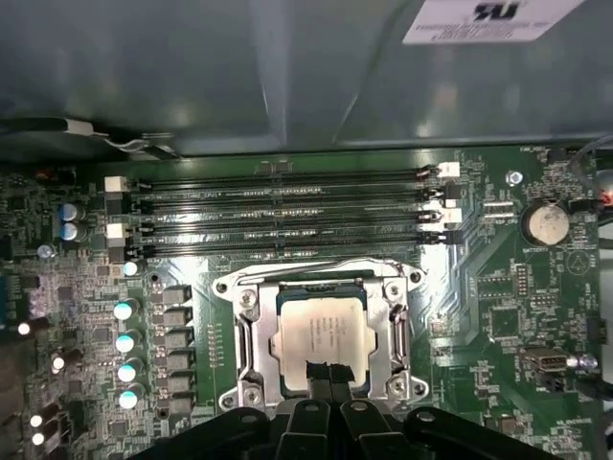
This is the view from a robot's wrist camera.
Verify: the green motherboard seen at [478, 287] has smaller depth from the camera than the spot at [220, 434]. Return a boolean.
False
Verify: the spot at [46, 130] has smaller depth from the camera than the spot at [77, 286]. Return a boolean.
True
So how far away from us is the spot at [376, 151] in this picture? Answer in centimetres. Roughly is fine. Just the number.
19
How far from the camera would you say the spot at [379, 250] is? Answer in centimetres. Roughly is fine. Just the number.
19
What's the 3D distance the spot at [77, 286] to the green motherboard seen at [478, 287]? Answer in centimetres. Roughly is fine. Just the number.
20
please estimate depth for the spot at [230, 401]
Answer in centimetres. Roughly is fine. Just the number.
18
